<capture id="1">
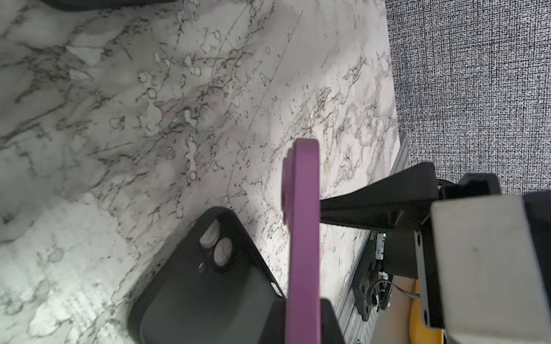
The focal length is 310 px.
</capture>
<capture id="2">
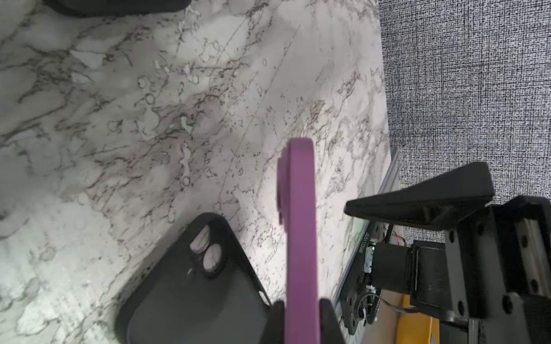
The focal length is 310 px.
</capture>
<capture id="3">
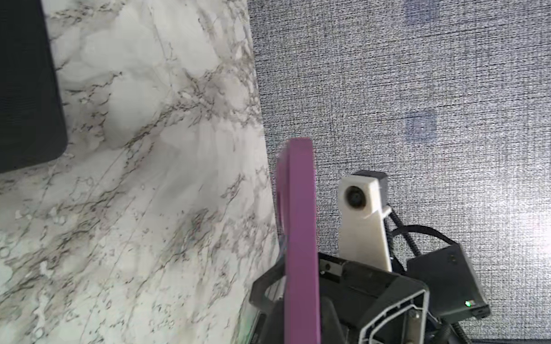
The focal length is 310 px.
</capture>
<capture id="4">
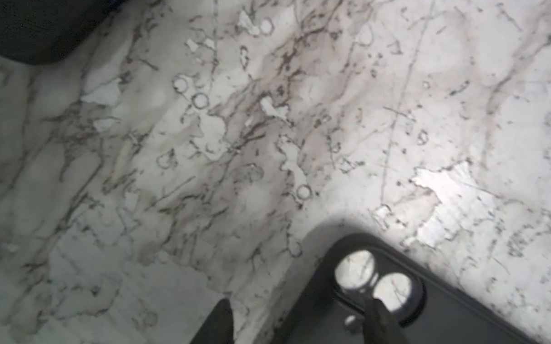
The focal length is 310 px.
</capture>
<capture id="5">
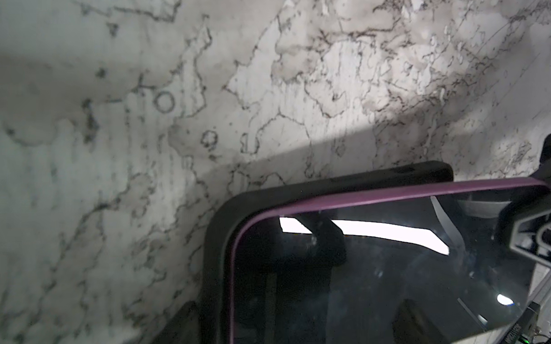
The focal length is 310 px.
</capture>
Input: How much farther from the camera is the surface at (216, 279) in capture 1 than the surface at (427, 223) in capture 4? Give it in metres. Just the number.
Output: 0.078
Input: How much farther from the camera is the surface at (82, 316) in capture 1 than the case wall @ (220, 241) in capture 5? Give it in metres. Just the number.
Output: 0.045
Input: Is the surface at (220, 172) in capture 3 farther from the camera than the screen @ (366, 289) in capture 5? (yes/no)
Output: yes
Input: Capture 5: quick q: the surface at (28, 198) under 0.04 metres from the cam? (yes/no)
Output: no
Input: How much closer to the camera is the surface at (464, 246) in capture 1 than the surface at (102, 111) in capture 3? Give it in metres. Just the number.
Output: 0.156
